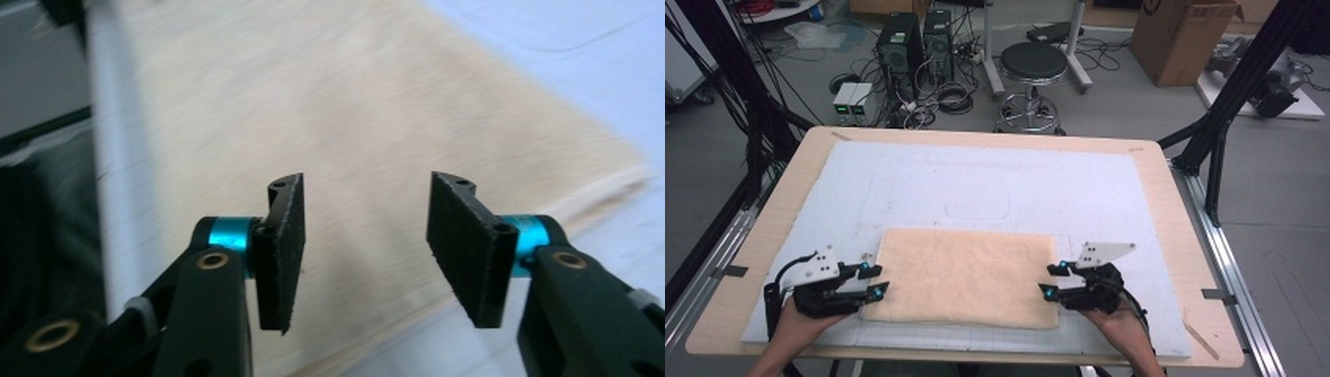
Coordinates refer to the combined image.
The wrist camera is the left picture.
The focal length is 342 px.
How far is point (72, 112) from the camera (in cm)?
127.8
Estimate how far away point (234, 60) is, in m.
0.257
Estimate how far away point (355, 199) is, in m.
0.170
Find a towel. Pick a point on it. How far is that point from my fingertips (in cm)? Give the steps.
Where the fingertips would meet: pixel (358, 208), depth ≈ 11.2 cm
Towel: pixel (314, 118), depth ≈ 20.7 cm
Forward = object depth - fingertip depth = 20.7 - 11.2 = 9.5 cm
Right of the fingertips ≈ -1.9 cm
Down from the fingertips ≈ -4.9 cm
Distance = sqrt(forward^2 + right^2 + down^2) = sqrt(9.5^2 + (-1.9)^2 + (-4.9)^2) = 10.9 cm
